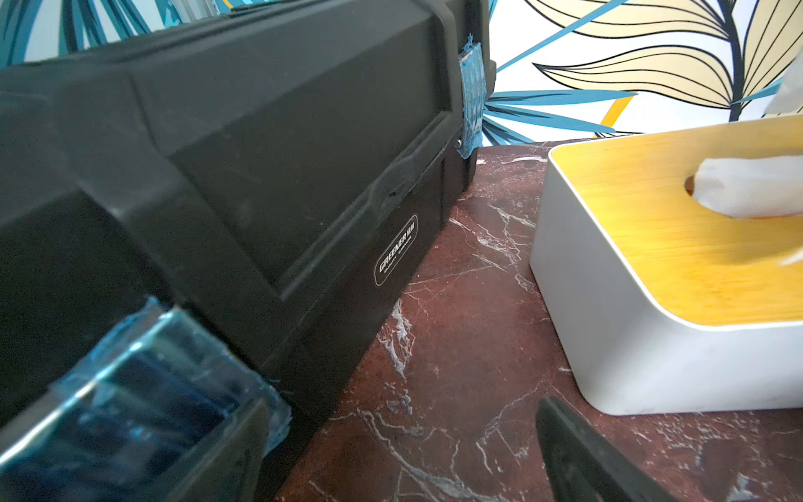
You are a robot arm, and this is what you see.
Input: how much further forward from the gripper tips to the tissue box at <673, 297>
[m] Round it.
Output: 0.02 meters
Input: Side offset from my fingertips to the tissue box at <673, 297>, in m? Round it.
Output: right: 0.10 meters
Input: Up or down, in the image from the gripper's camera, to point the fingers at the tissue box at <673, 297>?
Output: up
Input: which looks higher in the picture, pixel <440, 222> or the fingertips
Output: pixel <440, 222>
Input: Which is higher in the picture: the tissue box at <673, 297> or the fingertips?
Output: the tissue box at <673, 297>
